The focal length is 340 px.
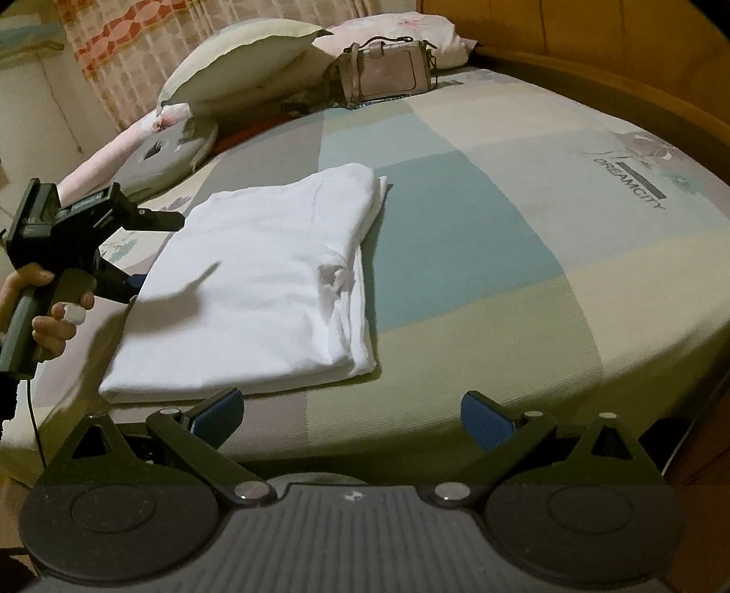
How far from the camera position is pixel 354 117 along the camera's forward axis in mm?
588

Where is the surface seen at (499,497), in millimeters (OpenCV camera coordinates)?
(27, 35, 53)

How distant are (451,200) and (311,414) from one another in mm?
217

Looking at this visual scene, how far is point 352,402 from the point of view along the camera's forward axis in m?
0.184

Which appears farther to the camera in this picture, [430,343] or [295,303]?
[295,303]

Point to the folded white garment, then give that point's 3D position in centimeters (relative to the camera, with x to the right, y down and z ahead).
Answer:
(268, 278), at (-6.4, -2.6, 25.2)

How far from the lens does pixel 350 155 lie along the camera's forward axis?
440 millimetres

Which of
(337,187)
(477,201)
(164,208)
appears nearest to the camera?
(477,201)

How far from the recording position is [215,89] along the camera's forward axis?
2.172 ft

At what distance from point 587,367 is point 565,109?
49.8 centimetres

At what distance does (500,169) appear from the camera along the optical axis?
0.303 meters

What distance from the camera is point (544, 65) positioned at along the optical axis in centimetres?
49.0

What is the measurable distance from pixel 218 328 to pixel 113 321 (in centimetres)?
20.9

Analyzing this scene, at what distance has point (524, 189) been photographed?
0.268m

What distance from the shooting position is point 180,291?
27.7 cm

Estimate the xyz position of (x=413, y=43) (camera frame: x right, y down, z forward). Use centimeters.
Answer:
(13.1, -59.5, 56.6)

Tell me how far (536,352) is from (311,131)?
60.1cm

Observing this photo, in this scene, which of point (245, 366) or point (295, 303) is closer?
point (245, 366)

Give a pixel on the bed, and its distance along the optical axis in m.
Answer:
(502, 297), 0.198 m
